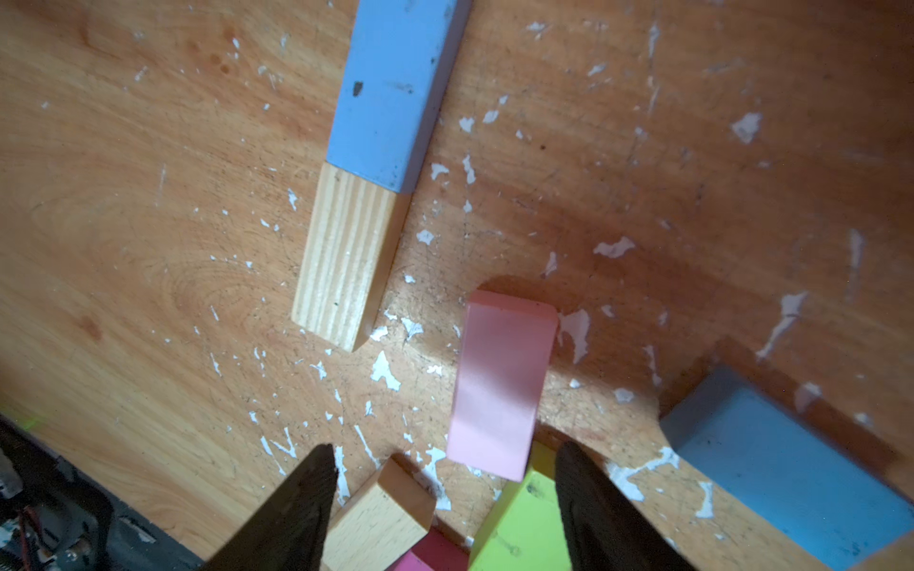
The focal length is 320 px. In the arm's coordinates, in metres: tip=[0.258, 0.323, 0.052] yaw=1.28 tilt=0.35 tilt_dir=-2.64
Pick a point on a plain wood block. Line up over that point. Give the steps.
Plain wood block: pixel (360, 212)
Where the gripper would land: (464, 416)
Offset right in the image ≈ -0.038 m
Offset up in the image ≈ 0.067 m
Image right, in the arm's axes = (cos(yaw), sin(yaw)) = (cos(1.28), sin(1.28)) = (0.287, 0.958)
Image up, in the arm's axes = (-sin(yaw), cos(yaw)) = (-0.958, 0.287)
Move = offset right · image right + offset up · image up = -0.038 · (0.287, 0.958) + 0.067 · (-0.958, 0.287) = (-0.075, -0.017) m
New position = tip + move = (0.258, 0.323) + (-0.075, -0.017) = (0.183, 0.306) m
Length of the move = √((-0.075)² + (-0.017)²) = 0.077 m
Lined up to begin with (within 0.02 m)? 0.077 ≥ 0.02, so no
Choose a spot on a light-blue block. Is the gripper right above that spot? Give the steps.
Light-blue block: pixel (407, 34)
Where the gripper would land: (464, 416)
Offset right in the image ≈ -0.019 m
Offset up in the image ≈ 0.115 m
Image right, in the arm's axes = (cos(yaw), sin(yaw)) = (cos(1.28), sin(1.28)) = (0.287, 0.958)
Image up, in the arm's axes = (-sin(yaw), cos(yaw)) = (-0.958, 0.287)
Move = offset right · image right + offset up · image up = -0.019 · (0.287, 0.958) + 0.115 · (-0.958, 0.287) = (-0.116, 0.015) m
New position = tip + move = (0.258, 0.323) + (-0.116, 0.015) = (0.142, 0.338) m
Length of the move = √((-0.116)² + 0.015²) = 0.117 m
Lined up (within 0.02 m)? 0.117 ≥ 0.02, so no
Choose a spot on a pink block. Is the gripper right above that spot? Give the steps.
Pink block: pixel (509, 326)
Where the gripper would land: (464, 416)
Offset right in the image ≈ 0.014 m
Offset up in the image ≈ 0.033 m
Image right, in the arm's axes = (cos(yaw), sin(yaw)) = (cos(1.28), sin(1.28)) = (0.287, 0.958)
Image up, in the arm's axes = (-sin(yaw), cos(yaw)) = (-0.958, 0.287)
Move = offset right · image right + offset up · image up = 0.014 · (0.287, 0.958) + 0.033 · (-0.958, 0.287) = (-0.028, 0.023) m
New position = tip + move = (0.258, 0.323) + (-0.028, 0.023) = (0.230, 0.346) m
Length of the move = √((-0.028)² + 0.023²) = 0.036 m
Lined up (within 0.02 m)? 0.036 ≥ 0.02, so no
